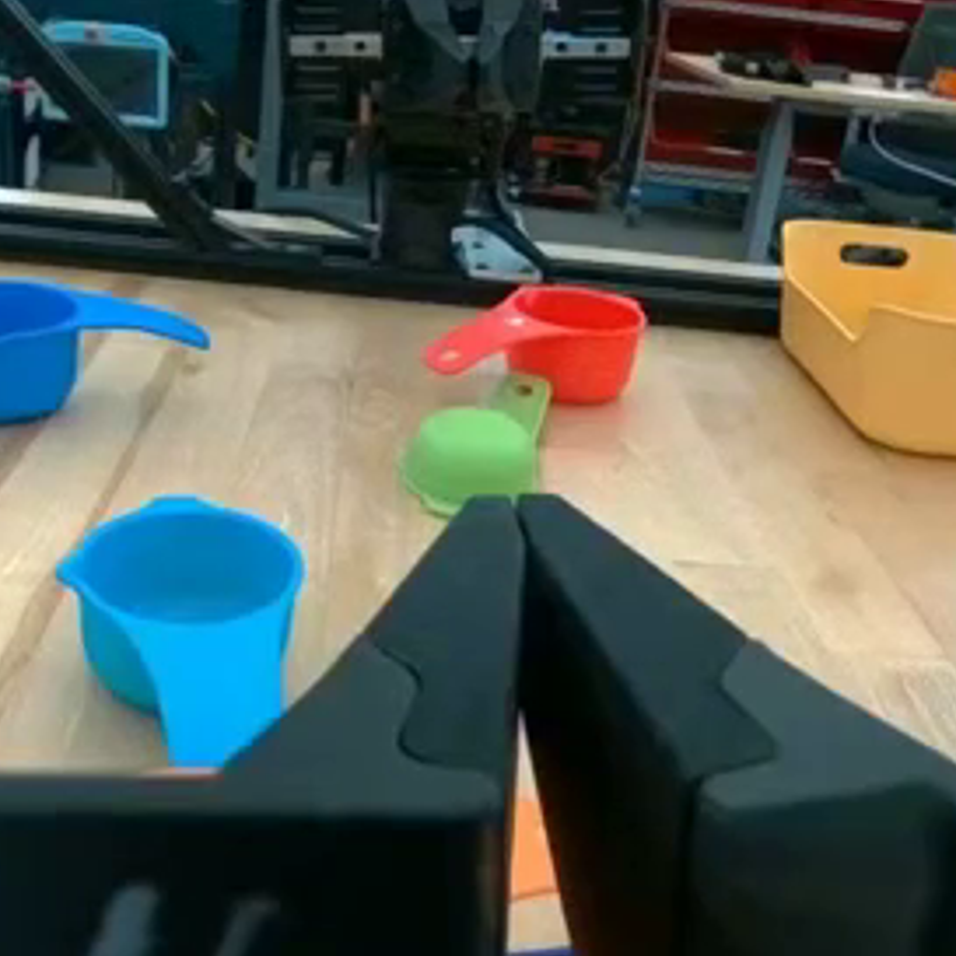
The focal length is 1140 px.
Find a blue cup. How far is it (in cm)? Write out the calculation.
Position in the image: (187, 572)
Opposite edges: (110, 692), (286, 532)
Span in pixels = √((286 - 110)² + (692 - 532)²) = 238 px
True span ≈ 7.5 cm
Distance = focal length × true span / span in pixels = 1140 × 7.5 / 238 = 35.9 cm
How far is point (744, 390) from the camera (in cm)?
65.7
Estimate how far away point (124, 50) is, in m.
2.649
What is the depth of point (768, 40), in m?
3.938
